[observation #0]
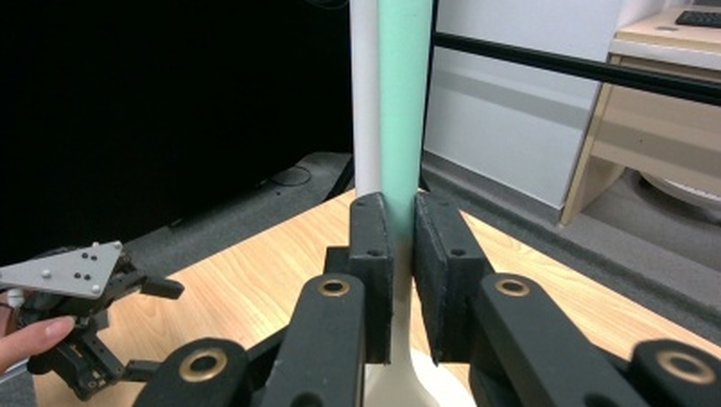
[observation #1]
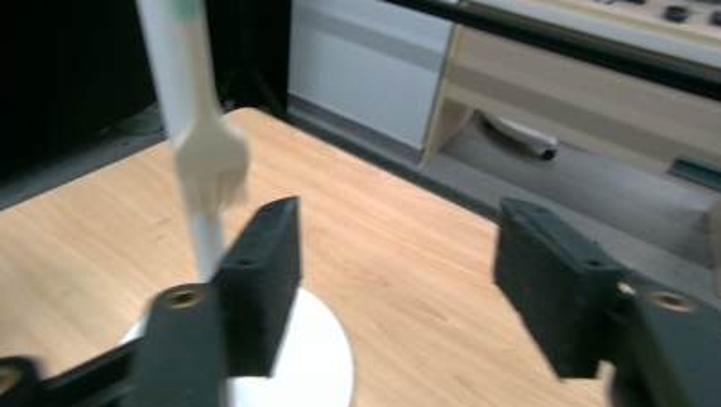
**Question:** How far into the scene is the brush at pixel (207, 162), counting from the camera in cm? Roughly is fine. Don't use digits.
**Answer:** nineteen centimetres

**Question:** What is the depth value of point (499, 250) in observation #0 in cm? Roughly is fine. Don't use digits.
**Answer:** fifty-eight centimetres

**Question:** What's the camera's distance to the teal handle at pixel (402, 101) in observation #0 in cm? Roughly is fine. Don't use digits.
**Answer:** nine centimetres

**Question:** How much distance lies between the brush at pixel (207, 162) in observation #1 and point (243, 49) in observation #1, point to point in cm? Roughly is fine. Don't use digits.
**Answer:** one hundred thirty-five centimetres

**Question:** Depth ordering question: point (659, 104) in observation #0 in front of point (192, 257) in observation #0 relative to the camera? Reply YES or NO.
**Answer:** YES

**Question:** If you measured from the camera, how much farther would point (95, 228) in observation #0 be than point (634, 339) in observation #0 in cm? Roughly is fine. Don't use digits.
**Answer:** eighty-nine centimetres

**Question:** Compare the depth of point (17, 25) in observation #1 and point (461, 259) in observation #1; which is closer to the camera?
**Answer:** point (461, 259) in observation #1

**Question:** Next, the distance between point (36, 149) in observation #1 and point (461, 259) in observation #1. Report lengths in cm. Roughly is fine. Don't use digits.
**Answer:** one hundred fifty-two centimetres

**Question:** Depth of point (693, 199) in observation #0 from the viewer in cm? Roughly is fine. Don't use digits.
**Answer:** one hundred fifty-four centimetres

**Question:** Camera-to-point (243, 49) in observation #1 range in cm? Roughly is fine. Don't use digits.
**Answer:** one hundred thirty-nine centimetres

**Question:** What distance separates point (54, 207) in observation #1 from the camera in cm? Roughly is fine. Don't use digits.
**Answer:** forty-seven centimetres

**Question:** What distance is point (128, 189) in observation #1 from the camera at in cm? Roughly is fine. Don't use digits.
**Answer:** fifty-one centimetres

